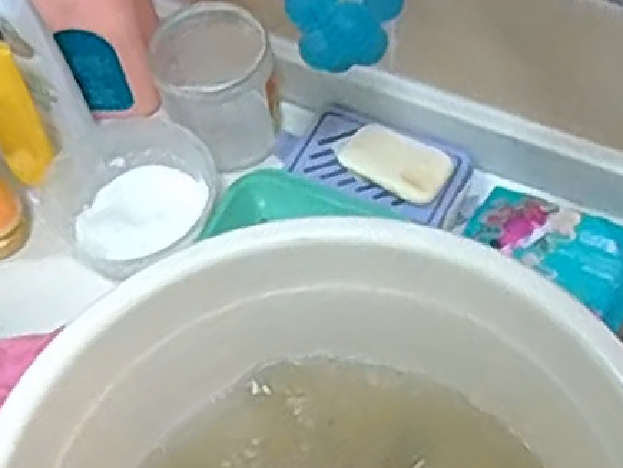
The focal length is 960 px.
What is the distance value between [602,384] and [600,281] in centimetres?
13.8

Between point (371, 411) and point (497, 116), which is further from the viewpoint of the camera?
point (497, 116)

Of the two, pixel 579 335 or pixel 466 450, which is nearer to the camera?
pixel 579 335

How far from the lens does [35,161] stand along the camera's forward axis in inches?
25.98

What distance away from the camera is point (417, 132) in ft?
2.25

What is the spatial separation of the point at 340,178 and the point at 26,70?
8.62 inches

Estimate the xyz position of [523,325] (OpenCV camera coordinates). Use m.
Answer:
(0.114, 0.049, 0.512)

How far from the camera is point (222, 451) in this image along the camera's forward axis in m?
0.57

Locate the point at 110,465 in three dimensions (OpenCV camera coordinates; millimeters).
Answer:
(-120, 139, 572)

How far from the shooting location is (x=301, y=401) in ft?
1.90

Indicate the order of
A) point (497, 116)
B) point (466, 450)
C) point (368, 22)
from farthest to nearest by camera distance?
point (497, 116), point (466, 450), point (368, 22)

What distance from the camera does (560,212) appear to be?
644 mm

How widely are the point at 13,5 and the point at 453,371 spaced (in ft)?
1.13

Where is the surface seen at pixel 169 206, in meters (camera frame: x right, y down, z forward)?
(-0.100, -0.019, 0.682)

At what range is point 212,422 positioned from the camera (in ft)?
1.94

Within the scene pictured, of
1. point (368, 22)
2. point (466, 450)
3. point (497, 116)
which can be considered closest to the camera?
point (368, 22)

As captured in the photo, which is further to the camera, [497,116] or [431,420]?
[497,116]

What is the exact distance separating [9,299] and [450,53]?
34.3 cm

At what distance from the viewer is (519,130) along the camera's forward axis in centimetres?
64.5

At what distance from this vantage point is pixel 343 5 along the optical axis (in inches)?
18.94

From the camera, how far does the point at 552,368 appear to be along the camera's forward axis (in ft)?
1.68

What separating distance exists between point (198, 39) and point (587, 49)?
0.978 ft

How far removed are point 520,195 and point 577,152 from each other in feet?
0.17
